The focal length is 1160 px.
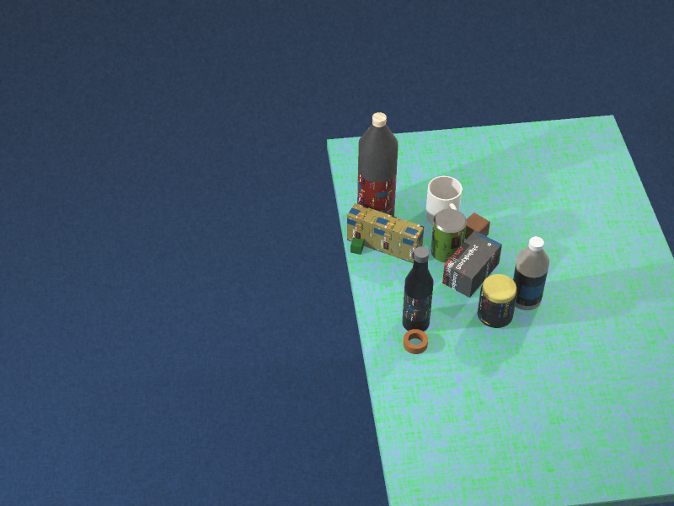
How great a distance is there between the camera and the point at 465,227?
8.473ft

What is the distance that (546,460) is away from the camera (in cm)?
230.5

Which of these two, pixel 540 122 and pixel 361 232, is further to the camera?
pixel 540 122

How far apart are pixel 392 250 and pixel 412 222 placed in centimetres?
11.9

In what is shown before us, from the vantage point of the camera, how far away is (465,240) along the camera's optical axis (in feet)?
8.542

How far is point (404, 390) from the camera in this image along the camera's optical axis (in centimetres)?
241.5

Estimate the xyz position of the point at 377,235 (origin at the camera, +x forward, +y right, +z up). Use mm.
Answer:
(2634, 91, 39)

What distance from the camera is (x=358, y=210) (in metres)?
2.637

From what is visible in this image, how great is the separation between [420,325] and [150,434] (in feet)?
3.596

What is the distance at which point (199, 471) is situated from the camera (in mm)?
3180

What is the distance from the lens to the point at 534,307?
8.379 ft

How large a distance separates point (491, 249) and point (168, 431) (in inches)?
46.35

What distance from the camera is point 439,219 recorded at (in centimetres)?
258.7

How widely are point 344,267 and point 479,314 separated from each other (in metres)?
1.184

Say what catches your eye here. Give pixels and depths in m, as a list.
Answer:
- bottle (418, 293): 2.412 m

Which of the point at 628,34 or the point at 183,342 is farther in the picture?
the point at 628,34

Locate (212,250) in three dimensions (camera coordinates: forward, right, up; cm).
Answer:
(371.3, -39.8, 0.7)

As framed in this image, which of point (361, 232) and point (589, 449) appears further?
point (361, 232)
